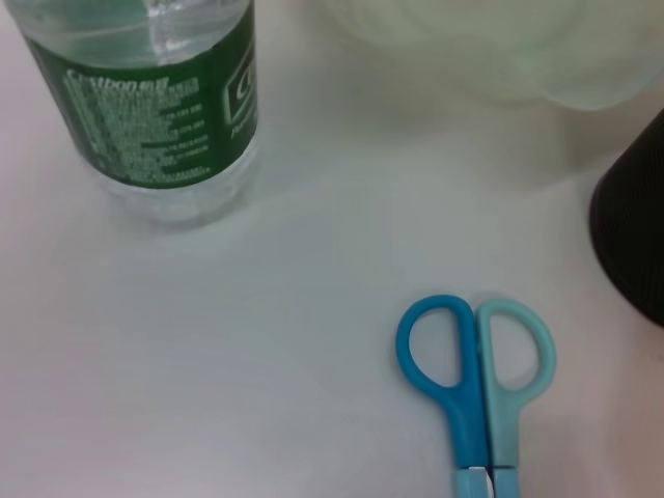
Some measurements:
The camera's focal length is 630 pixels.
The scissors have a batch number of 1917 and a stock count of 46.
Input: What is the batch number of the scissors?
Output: 1917
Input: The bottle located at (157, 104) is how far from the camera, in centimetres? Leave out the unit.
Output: 15.7
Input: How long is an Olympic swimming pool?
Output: An Olympic swimming pool is 50 metres long.
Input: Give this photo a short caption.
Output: A pair of scissors lies among everyday items on a pale tabletop.
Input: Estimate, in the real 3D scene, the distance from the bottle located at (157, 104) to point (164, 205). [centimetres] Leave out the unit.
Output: 5.0
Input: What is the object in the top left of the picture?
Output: It is a clear plastic bottle with a label around it.
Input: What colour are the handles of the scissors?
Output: One handle is blue and the other is a pale blue-green.
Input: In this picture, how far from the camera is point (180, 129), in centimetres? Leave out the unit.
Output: 16.8
